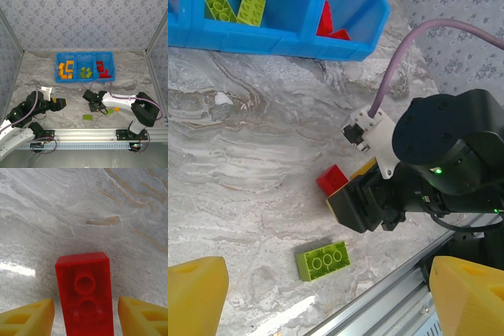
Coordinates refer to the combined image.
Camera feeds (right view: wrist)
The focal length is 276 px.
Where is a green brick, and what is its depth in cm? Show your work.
Location: (323, 261)
Edges: (319, 248), (326, 273)
Span in the image = √((326 − 319)² + (273 − 248)²) = 26 px
Physical span ≈ 3.0 cm
Distance from the camera = focal length × physical span ÷ span in the image = 276 × 3.0 ÷ 26 = 31.8 cm
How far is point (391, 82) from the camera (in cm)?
58.6
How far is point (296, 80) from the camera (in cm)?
42.1
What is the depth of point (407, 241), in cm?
45.7
